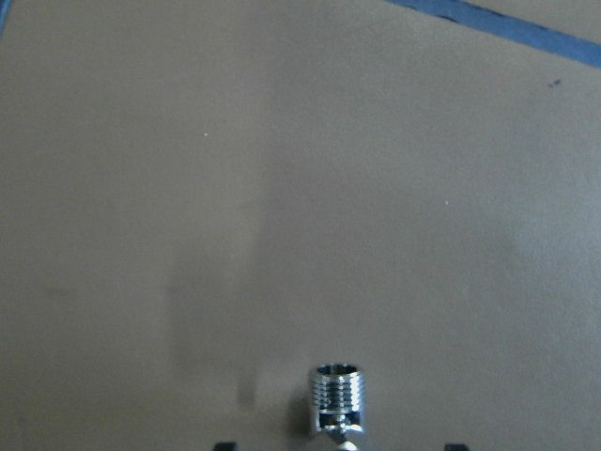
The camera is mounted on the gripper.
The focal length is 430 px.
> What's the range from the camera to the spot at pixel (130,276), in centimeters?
Approximately 19.6 cm
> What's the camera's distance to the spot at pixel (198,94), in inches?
Approximately 7.9 in
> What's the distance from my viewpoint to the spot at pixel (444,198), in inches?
Approximately 7.7 in
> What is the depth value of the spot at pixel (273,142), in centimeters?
Approximately 19.8 cm
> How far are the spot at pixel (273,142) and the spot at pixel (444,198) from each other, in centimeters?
Approximately 8.1 cm
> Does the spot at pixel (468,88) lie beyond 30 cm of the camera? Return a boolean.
False
